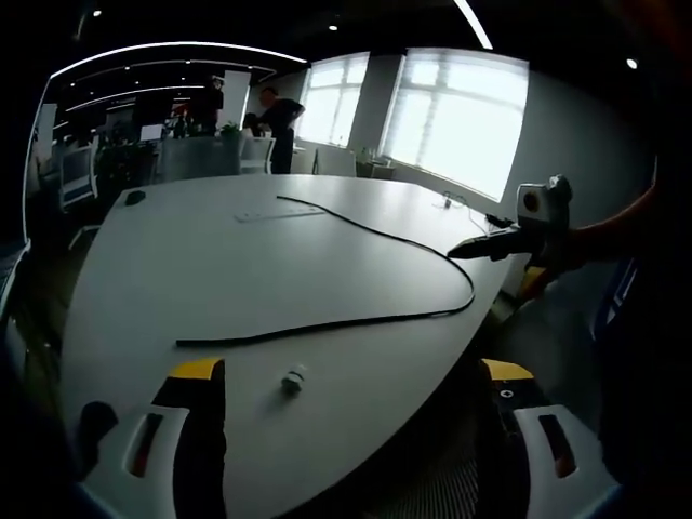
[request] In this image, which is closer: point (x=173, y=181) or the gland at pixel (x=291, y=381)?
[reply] the gland at pixel (x=291, y=381)
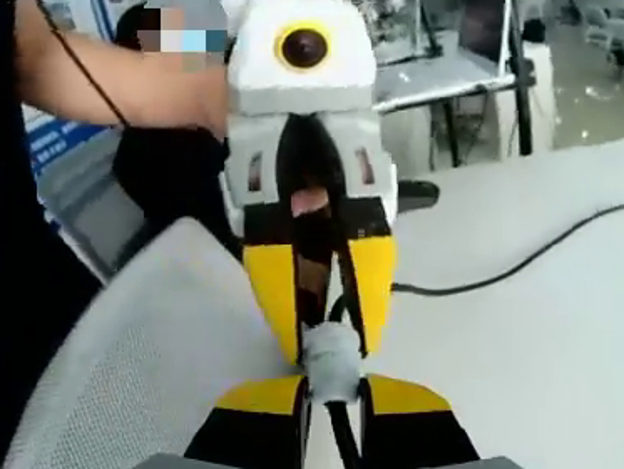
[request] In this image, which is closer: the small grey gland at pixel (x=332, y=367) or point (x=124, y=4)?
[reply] the small grey gland at pixel (x=332, y=367)
